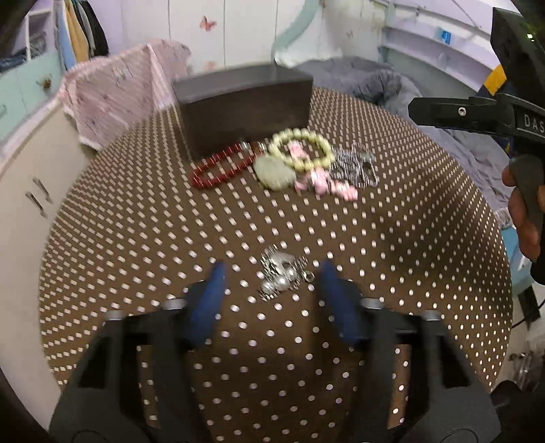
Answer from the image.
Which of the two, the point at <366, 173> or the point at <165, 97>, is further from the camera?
point at <165, 97>
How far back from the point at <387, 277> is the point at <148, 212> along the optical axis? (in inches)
1.3
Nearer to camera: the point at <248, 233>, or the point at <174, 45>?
point at <248, 233>
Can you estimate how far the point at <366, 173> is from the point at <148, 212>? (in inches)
8.2
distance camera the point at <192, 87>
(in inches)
8.4
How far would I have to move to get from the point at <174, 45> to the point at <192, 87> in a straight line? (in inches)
45.8
